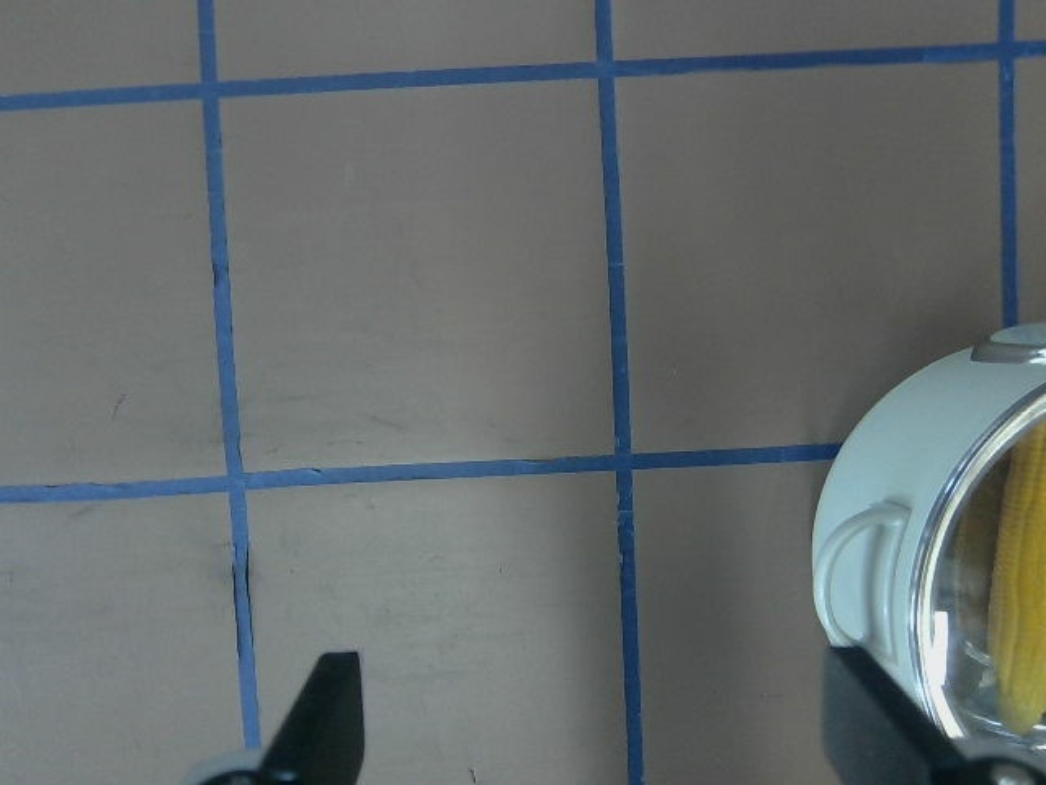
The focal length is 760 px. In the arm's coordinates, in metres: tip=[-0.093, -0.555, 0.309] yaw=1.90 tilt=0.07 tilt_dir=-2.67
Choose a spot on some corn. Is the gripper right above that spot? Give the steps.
Corn: at (1019, 576)
Going straight down, the gripper lands at: (553, 471)
Offset right in the image ≈ 0.243 m
Offset up in the image ≈ -0.048 m
Image right, in the arm's axes = (cos(yaw), sin(yaw)) = (cos(1.90), sin(1.90)) = (-0.323, 0.946)
Image up, in the arm's axes = (-sin(yaw), cos(yaw)) = (-0.946, -0.323)
Move = offset right × image right + offset up × image up = 0.243 × (-0.323, 0.946) + (-0.048) × (-0.946, -0.323) = (-0.033, 0.245) m
New position = tip + move = (-0.093, -0.555) + (-0.033, 0.245) = (-0.126, -0.310) m
Length of the move = √((-0.033)² + 0.245²) = 0.247 m
Lined up (within 0.02 m)? 0.247 ≥ 0.02, so no
